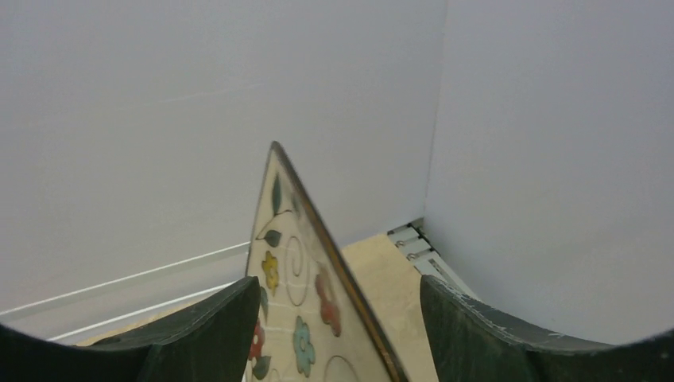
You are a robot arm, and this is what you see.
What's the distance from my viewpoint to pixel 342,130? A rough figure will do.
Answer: 40cm.
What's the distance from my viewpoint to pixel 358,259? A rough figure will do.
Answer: 47cm.
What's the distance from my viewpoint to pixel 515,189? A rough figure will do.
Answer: 36cm.
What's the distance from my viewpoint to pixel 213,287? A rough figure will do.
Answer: 44cm.
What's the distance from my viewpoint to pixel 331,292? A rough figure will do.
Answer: 17cm.
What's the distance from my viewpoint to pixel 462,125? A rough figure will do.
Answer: 40cm.
